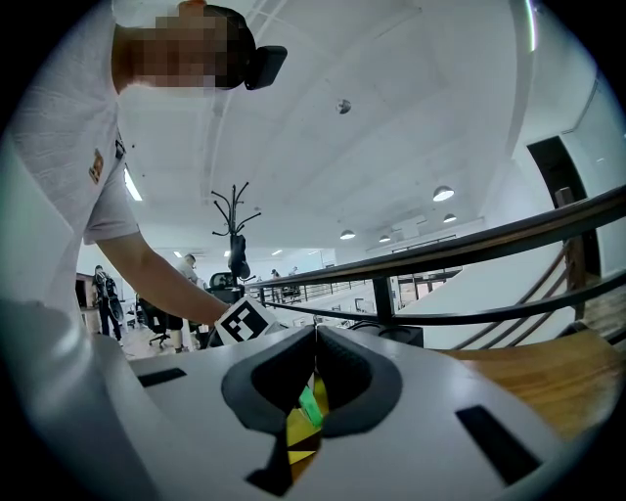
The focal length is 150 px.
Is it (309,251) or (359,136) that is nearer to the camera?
(359,136)

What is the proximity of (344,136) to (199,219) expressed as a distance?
5.56m

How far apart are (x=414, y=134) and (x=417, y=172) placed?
174.8 centimetres

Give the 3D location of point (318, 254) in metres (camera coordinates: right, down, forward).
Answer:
(0.254, 0.258, 8.291)

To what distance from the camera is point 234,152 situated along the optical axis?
9.642 ft

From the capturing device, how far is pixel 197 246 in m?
5.68

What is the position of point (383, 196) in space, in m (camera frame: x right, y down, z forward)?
(2.917, -2.259, 5.620)

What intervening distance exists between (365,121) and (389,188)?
3.12 m

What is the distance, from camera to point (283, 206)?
19.146 feet

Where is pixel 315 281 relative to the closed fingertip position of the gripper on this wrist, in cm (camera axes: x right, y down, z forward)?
(1.6, 12.4, 72.3)

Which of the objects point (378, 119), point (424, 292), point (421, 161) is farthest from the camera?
point (424, 292)

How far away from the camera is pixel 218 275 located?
1744mm

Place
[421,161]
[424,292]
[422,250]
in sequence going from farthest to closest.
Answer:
[424,292] → [421,161] → [422,250]

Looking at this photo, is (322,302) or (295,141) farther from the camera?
(322,302)

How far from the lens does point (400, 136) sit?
9.734 ft

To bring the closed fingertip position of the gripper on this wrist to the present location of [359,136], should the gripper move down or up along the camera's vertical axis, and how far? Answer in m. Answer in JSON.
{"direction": "up", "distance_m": 2.890}

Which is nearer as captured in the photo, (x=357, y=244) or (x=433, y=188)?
(x=433, y=188)

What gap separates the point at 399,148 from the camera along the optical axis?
10.995 feet

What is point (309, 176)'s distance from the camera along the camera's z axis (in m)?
4.35

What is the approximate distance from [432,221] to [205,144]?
958.2cm

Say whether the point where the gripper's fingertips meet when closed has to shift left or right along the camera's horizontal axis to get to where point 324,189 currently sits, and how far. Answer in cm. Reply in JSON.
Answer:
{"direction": "right", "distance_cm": 37.8}

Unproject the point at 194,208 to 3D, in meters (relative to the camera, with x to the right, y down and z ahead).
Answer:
(-4.175, -1.447, 4.228)

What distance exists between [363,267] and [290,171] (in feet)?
14.15

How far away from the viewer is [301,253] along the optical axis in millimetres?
8236

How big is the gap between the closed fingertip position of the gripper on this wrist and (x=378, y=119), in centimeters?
418.5

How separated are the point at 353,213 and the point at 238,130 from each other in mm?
5656

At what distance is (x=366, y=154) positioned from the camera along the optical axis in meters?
3.63
